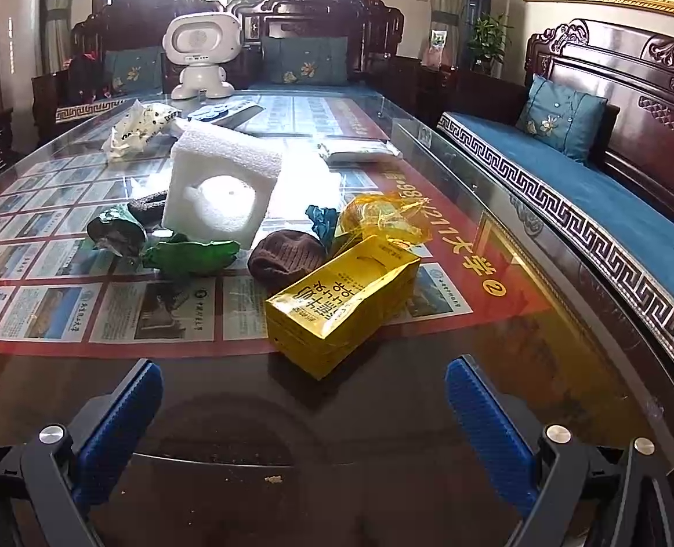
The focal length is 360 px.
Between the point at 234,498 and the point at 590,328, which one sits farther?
the point at 590,328

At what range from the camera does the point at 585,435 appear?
0.191 m

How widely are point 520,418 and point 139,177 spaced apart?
533mm

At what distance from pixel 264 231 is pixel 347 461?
247 mm

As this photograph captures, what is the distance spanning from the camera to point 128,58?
1640mm

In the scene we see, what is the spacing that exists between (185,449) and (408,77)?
1823 mm

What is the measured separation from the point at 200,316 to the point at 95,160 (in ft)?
1.559

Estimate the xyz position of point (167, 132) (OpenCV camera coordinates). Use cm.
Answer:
(-31.5, -26.6, 58.0)

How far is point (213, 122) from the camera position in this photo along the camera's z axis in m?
0.593

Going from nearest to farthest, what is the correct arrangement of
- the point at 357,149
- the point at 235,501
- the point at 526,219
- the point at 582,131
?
the point at 235,501
the point at 526,219
the point at 357,149
the point at 582,131

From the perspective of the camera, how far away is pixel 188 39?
874mm

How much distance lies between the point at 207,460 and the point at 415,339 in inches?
6.57

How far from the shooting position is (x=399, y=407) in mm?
211

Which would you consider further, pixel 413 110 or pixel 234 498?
pixel 413 110

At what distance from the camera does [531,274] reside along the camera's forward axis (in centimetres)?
34.6

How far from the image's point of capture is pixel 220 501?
0.149 m

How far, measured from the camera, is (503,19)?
63.51 inches

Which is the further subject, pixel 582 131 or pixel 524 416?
pixel 582 131

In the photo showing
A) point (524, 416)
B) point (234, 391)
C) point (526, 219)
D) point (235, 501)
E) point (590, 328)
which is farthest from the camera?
point (526, 219)

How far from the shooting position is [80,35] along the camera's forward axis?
1518 millimetres

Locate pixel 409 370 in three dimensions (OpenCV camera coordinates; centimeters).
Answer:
(5.0, 6.6, 23.5)

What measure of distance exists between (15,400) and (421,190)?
1.701 feet

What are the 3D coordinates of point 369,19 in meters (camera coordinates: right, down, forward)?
(0.242, -1.574, 1.813)
